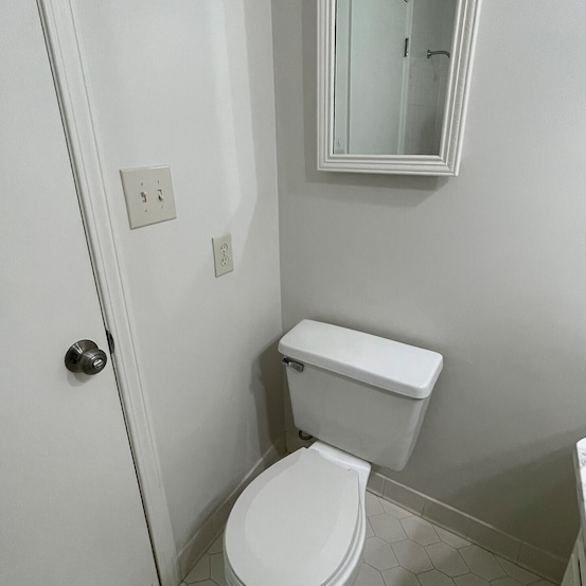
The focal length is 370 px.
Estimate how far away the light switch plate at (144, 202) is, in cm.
81.2
